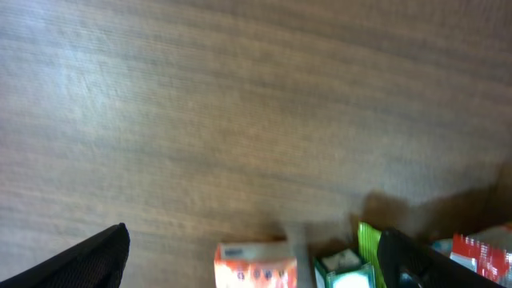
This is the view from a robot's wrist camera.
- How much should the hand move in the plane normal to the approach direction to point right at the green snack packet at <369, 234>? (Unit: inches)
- 3.0in right and 2.2in down
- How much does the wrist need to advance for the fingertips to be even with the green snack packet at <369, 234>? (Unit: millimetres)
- around 61mm
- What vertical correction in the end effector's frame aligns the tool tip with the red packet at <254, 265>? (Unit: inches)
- 2.5in down
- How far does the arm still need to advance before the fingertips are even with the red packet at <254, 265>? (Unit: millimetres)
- around 42mm
